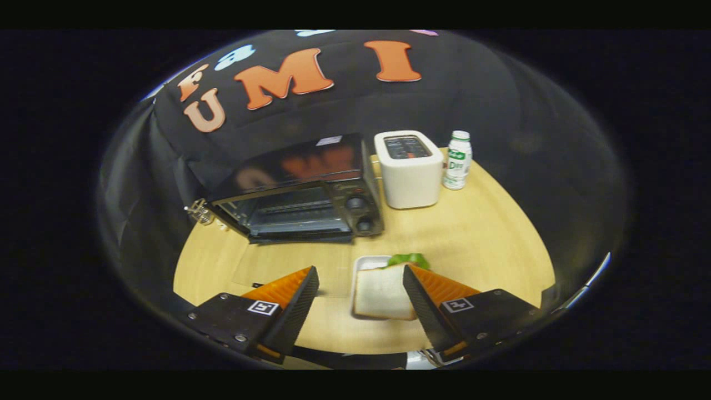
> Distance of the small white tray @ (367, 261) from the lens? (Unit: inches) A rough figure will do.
~13 in.
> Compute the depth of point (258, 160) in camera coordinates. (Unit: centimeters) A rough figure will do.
~38 cm.
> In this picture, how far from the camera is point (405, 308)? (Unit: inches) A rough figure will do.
~7 in.
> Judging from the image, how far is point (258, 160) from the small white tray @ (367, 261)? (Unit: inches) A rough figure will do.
~14 in.
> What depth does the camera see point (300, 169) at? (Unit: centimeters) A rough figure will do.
~29 cm.
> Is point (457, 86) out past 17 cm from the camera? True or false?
True.
